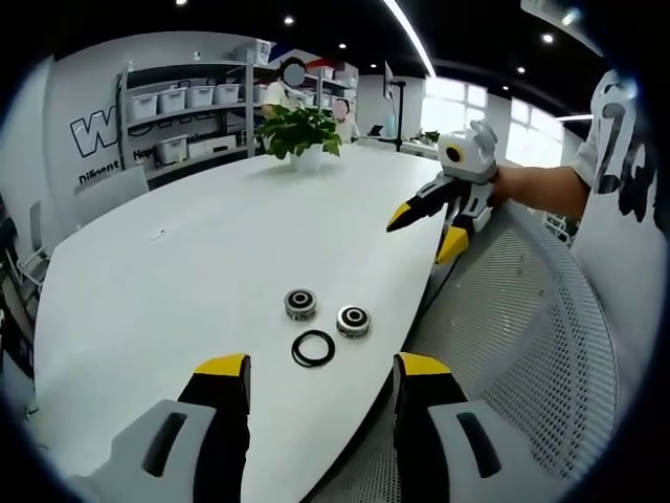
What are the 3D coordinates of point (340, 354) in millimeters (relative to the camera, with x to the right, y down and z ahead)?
(10, 113, 238)

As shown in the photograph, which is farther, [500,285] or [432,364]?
[500,285]

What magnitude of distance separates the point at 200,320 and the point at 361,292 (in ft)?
0.782

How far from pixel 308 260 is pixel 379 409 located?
265 millimetres

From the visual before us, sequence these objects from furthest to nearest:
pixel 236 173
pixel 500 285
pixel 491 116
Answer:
pixel 491 116, pixel 236 173, pixel 500 285

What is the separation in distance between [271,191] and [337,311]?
21.20 inches

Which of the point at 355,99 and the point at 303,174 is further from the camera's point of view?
the point at 355,99

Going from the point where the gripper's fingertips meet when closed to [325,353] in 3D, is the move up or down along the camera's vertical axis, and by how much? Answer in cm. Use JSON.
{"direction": "down", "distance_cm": 5.3}

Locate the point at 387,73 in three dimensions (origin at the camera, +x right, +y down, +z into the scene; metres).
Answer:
(0.510, -1.655, 1.462)

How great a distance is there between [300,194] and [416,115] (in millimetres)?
4741

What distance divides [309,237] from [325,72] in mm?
3718

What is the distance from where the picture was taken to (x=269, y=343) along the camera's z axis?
0.808 ft

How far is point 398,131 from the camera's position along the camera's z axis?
5.941ft

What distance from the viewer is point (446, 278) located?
13.13 inches

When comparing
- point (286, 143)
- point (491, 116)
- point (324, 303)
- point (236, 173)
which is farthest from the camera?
point (491, 116)

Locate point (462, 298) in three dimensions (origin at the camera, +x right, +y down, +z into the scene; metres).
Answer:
(0.177, 0.056, 0.260)

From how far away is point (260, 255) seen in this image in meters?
0.395

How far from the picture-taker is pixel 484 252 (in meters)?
0.264

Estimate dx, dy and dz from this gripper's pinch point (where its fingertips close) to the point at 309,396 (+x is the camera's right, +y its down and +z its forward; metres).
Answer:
(-0.026, 0.085, 0.079)

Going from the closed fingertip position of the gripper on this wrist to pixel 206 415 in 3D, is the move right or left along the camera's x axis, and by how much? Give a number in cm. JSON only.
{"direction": "left", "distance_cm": 4.5}

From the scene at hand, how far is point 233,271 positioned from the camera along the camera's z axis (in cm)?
35.3

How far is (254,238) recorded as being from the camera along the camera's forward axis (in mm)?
443

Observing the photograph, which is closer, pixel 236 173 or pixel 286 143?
pixel 286 143

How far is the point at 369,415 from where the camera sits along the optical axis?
183 millimetres

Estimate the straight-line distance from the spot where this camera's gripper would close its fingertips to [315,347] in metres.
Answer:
0.140

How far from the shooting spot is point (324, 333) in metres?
0.258

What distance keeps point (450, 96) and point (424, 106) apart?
2.215 feet
